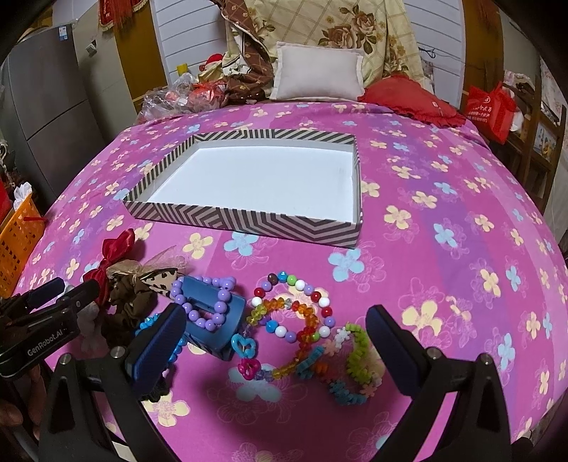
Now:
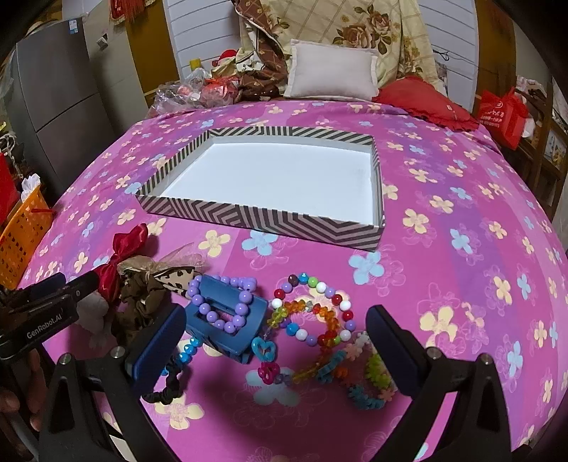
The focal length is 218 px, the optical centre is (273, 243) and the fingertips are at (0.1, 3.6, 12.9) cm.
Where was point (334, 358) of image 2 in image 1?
[313, 354]
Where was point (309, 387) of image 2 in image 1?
[289, 383]
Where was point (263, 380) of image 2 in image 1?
[243, 376]
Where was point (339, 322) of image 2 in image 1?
[318, 319]
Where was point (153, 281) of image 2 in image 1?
[140, 284]
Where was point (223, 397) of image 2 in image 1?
[207, 393]
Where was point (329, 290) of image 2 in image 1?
[308, 288]
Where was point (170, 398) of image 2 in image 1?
[157, 396]
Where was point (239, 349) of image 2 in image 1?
[219, 346]
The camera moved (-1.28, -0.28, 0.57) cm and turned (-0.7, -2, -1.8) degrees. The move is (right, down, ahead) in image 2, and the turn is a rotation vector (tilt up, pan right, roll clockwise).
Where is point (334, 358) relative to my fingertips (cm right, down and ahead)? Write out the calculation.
Same point in image 1: (313, 354)
Lens distortion: too large to triangulate
Depth by eye ≈ 13.5 cm
Right of the camera ≈ 4.3 cm
Down from the camera ≈ 8.2 cm
From the fingertips = (right, down, depth) − fingertips = (4.3, 8.2, 13.5) − (0.1, 3.6, 12.9) = (4.2, 4.6, 0.6) cm
Would the fingertips close on that exact spot? no
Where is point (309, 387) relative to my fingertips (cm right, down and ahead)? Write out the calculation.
Same point in image 1: (289, 383)
Lens distortion: too large to triangulate
Depth by eye ≈ 13.7 cm
Right of the camera ≈ 2.7 cm
Down from the camera ≈ 10.9 cm
From the fingertips = (right, down, depth) − fingertips = (2.7, 10.9, 13.7) − (0.1, 3.6, 12.9) = (2.6, 7.3, 0.8) cm
Would the fingertips close on that exact spot? no
